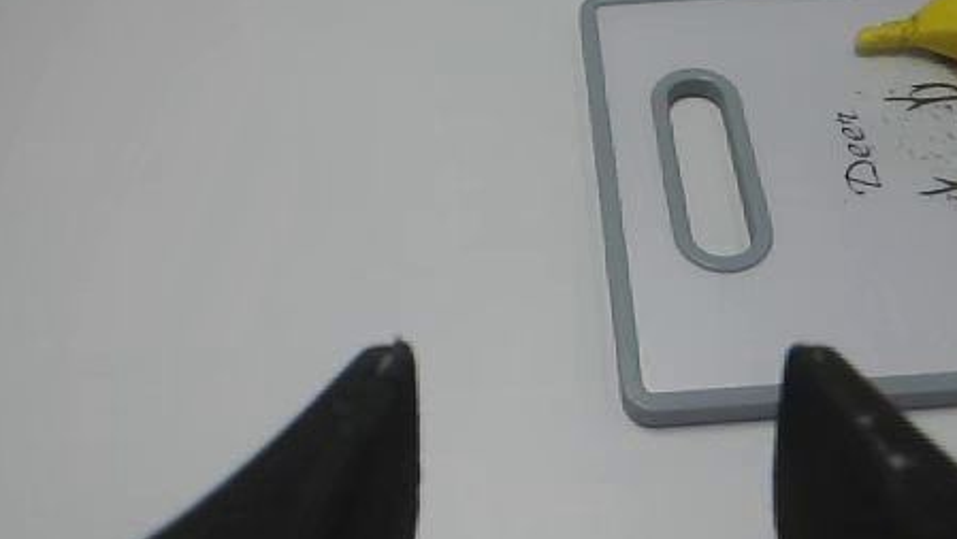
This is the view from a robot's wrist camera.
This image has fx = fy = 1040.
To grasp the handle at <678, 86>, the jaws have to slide right.
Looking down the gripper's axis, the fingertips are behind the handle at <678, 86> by 35 centimeters.
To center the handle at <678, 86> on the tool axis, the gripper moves 4 centimeters to the right and 7 centimeters down.
